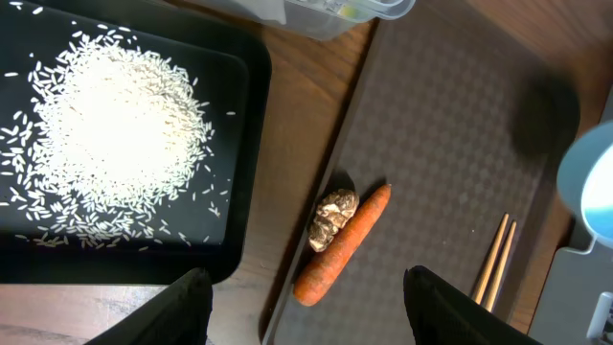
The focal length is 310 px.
The fingertips would draw even with the black tray at (224,57) after a forward move of nineteen centimetres.
Weighing the chopstick at (484,279) against the orange carrot-like stick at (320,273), the one closer to the hand is the orange carrot-like stick.
To center on the black tray at (224,57), the arm must translate left.
To point straight at the black tray at (224,57), the robot's hand shifts in its camera picture up.
